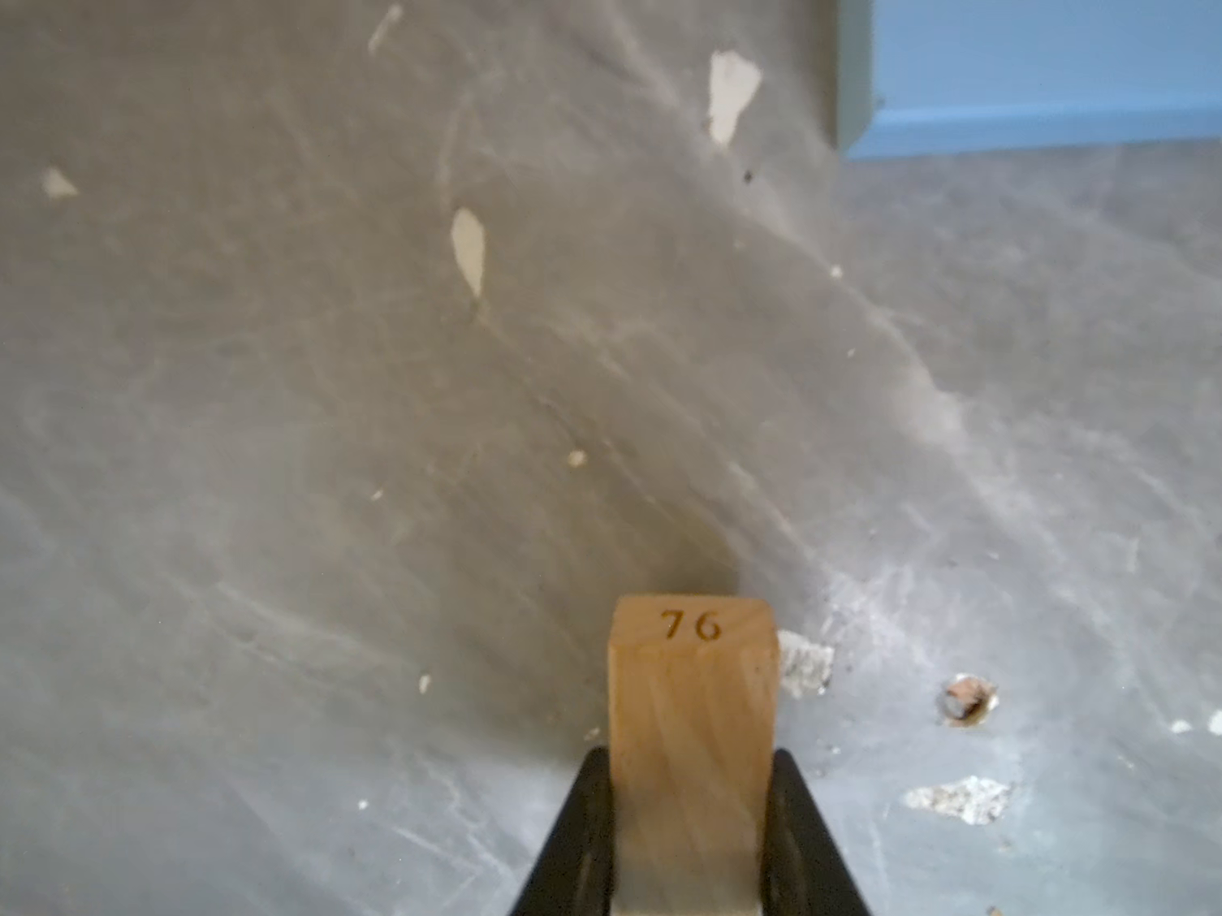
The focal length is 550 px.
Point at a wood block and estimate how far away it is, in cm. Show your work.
Position in the image: (693, 647)
Edges: (612, 784), (768, 784)
Span in the image = 768 - 612 = 156 px
Physical span ≈ 2.2 cm
Distance = focal length × physical span / span in the image = 550 × 2.2 / 156 = 7.8 cm
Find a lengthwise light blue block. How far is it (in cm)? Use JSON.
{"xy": [958, 75], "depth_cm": 6.6}
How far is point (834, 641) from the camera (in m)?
0.101
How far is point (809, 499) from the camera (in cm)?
9.4
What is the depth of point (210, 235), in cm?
8.3
